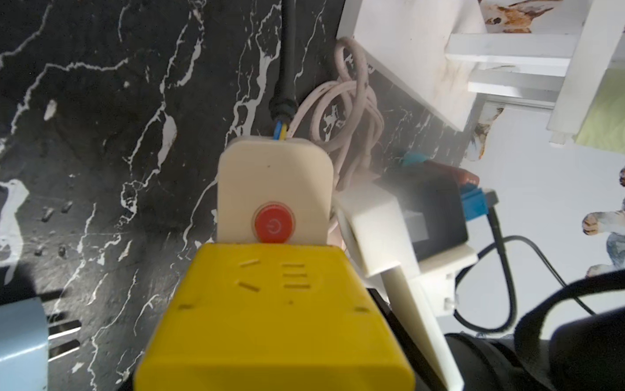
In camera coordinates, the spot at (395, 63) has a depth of 30cm.
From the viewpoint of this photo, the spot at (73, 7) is 11cm away.
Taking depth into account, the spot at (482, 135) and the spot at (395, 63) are 63cm apart.
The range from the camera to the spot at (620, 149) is 44cm.
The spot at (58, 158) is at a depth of 12cm.
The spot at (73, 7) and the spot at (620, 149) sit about 60cm from each other.
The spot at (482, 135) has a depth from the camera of 83cm.
